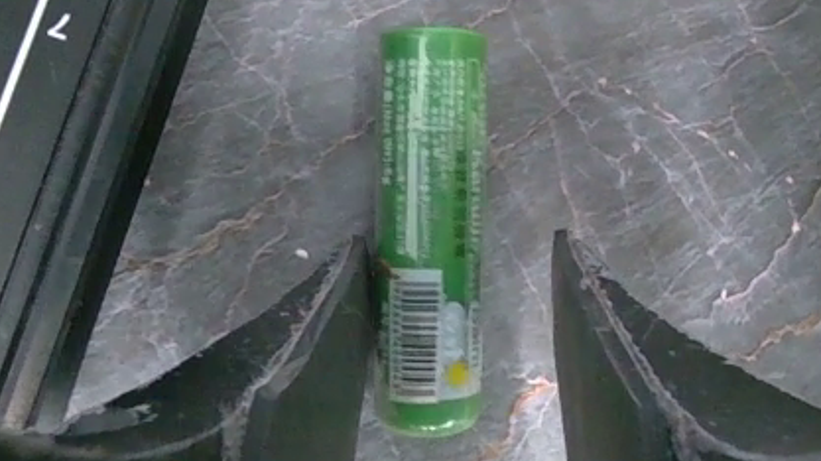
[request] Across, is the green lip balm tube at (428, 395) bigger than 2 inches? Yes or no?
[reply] No.
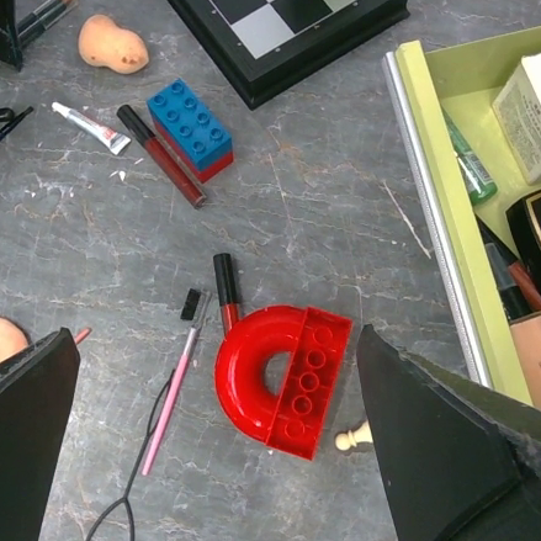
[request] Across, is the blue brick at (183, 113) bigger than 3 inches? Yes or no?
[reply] No.
